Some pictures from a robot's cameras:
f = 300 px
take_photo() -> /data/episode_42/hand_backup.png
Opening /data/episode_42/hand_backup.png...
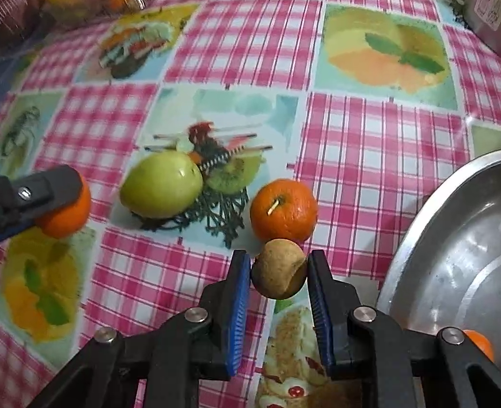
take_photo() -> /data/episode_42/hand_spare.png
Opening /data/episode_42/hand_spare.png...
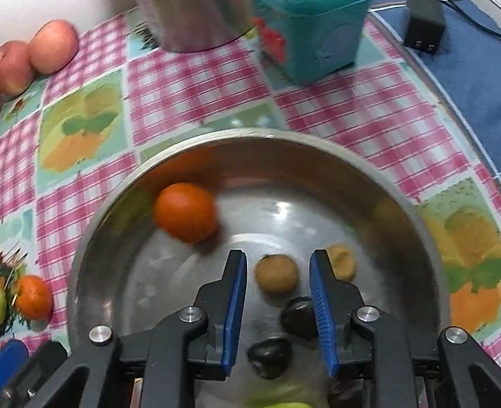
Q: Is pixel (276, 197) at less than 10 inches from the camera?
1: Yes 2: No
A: 1
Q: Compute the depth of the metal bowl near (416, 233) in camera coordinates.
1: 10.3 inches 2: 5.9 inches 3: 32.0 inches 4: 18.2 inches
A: 2
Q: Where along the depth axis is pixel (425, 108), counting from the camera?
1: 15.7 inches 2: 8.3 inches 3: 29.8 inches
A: 2
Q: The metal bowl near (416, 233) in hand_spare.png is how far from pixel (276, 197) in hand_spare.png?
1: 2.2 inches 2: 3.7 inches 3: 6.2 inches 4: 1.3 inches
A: 2
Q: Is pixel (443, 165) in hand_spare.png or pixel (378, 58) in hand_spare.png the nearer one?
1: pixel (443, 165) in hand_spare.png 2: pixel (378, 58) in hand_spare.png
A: 1
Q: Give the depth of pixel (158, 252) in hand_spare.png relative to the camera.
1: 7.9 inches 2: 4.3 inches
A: 1
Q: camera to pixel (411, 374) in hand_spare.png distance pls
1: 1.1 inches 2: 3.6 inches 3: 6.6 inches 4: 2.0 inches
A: 4
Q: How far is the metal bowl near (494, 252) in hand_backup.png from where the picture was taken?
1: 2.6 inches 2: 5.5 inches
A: 2
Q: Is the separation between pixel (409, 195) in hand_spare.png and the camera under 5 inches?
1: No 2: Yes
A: 1
